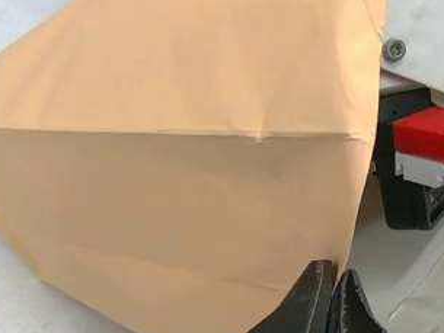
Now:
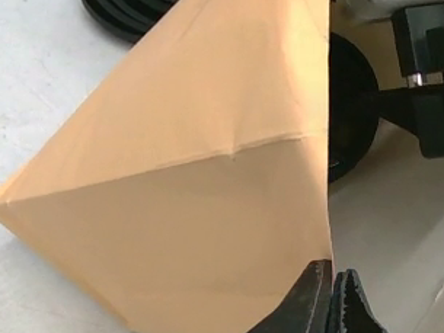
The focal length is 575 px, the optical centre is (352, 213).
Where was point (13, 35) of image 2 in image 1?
[17, 10]
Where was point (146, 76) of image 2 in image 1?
[162, 20]
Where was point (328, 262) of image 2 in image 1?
on the gripper
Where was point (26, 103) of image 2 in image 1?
hidden
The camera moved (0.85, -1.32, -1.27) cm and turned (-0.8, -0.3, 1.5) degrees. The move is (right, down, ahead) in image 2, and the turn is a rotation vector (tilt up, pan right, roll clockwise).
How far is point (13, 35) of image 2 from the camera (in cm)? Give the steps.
Same point in image 1: (17, 10)
Lens distortion: too large to triangulate
Estimated depth ≈ 41.9 cm
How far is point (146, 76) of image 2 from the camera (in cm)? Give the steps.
Same point in image 1: (162, 20)
Lens distortion: small
Corrected for the turn = (162, 20) rotated by (0.8, 0.3, -1.5) degrees = (159, 16)
Parallax in y = 16 - 76 = -60 px
Pixels from centre = 16 - 213 = -197 px
Depth = (focal length × move down - pixels from centre × move ahead) / parallax = (575 × (-1.32) - (-197) × (-1.27)) / (-60) = (-759 - 250.19) / (-60) = -1009.19 / (-60) = 16.8 cm
